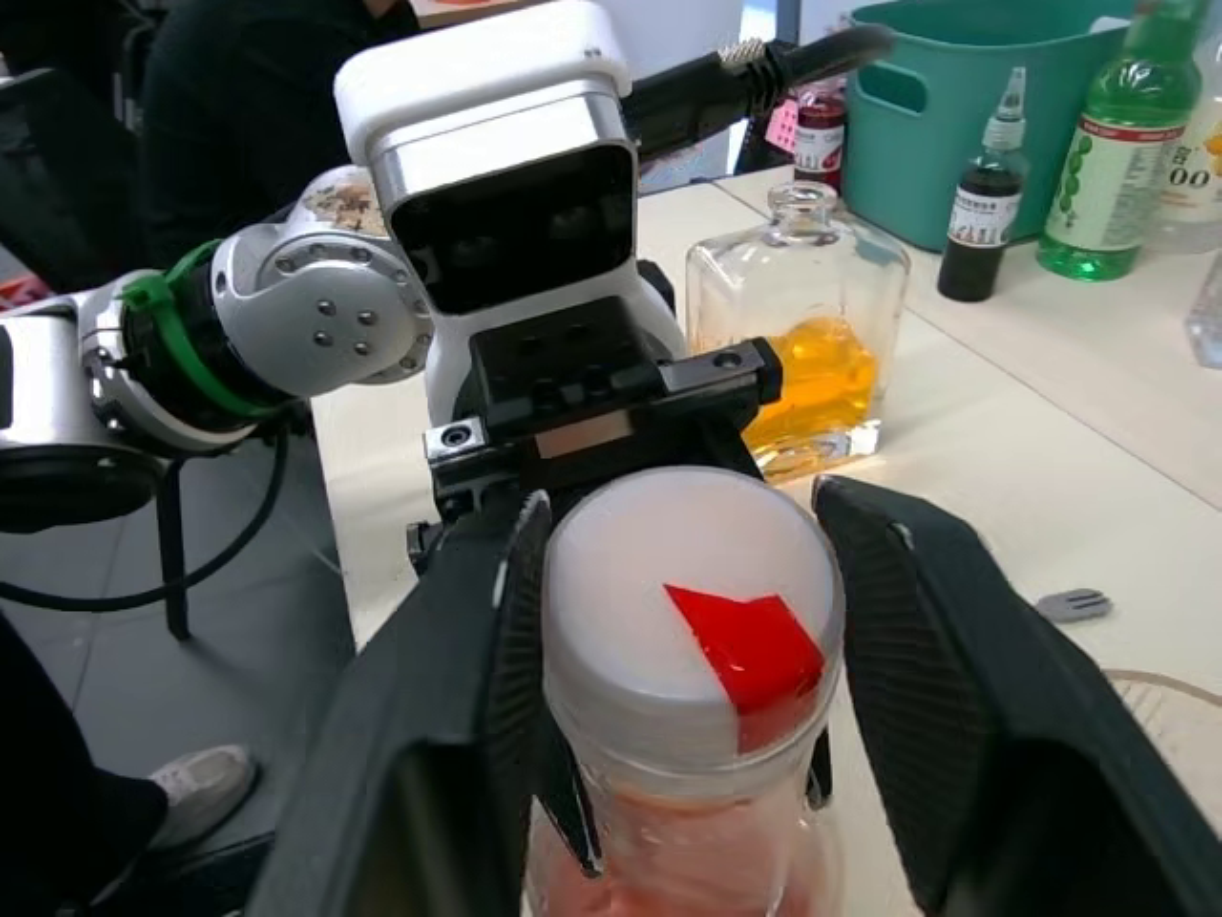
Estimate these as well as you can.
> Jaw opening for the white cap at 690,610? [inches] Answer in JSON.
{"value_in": 1.3}
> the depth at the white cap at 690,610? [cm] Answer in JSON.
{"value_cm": 8.6}
